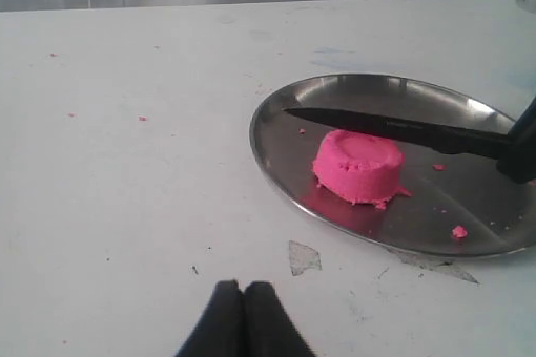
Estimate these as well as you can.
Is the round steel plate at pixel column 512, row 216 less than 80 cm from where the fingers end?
Yep
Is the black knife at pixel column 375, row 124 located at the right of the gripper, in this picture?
Yep
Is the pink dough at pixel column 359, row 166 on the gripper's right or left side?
Right
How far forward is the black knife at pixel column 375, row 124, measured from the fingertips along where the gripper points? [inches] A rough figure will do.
11 in
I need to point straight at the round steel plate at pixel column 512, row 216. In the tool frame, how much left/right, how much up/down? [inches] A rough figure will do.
Right: 8 in, then down: 3 in
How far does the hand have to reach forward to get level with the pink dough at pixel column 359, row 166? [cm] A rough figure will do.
26 cm
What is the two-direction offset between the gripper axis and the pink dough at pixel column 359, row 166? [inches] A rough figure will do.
Right: 3 in, then down: 2 in
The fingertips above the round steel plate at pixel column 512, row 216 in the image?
Nope
